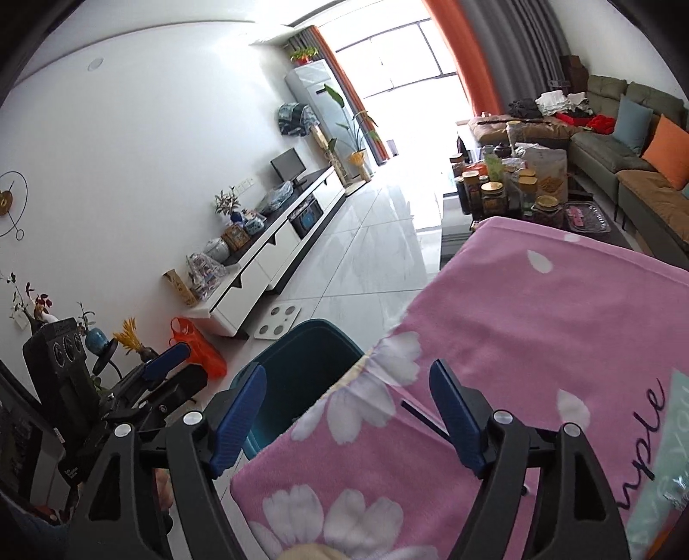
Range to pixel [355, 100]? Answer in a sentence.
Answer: From the viewpoint of this photo, pixel [355, 100] is 9 feet away.
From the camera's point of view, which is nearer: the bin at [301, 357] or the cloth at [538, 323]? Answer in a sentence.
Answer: Of the bin at [301, 357] and the cloth at [538, 323], the one in front from the camera's view is the cloth.
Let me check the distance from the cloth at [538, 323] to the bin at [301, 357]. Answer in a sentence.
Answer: Measured point to point, the cloth at [538, 323] and the bin at [301, 357] are 1 foot apart.
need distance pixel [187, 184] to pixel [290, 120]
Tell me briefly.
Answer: The distance of pixel [187, 184] from pixel [290, 120] is about 5 feet.
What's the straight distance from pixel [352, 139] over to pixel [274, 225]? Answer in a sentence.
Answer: Measured in 3D, the distance from pixel [352, 139] to pixel [274, 225] is 6 feet.
